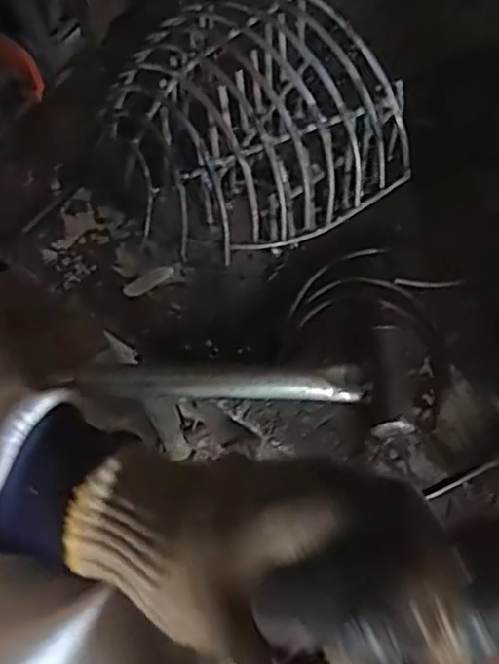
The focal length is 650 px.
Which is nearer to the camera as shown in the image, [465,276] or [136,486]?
[136,486]

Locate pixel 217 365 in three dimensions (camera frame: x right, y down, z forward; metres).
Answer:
(-0.022, 0.021, 0.460)

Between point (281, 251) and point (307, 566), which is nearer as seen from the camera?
point (307, 566)

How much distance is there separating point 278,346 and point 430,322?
0.371 ft

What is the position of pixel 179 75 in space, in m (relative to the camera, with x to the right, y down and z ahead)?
(-0.048, -0.178, 0.430)

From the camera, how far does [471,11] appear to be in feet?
2.15

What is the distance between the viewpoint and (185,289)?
502mm

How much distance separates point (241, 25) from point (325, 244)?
0.17m

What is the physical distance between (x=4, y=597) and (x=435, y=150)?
45.7 centimetres

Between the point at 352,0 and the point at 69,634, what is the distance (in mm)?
628

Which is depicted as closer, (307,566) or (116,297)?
(307,566)

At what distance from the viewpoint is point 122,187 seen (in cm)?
45.7

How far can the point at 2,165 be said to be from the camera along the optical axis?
562mm

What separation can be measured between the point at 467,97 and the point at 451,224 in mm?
130

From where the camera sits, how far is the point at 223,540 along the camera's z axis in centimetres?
25.7

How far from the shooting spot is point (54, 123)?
551 mm

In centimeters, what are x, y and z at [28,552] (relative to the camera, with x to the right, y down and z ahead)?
(-9.8, 9.6, 30.5)

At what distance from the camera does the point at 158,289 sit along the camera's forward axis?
19.57 inches

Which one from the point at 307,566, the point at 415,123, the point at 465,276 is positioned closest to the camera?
the point at 307,566

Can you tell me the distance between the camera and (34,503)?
0.940 ft

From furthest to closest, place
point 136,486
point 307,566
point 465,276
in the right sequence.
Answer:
point 465,276
point 136,486
point 307,566

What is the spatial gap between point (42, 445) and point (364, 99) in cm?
30.5

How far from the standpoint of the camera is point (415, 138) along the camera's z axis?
1.777 ft
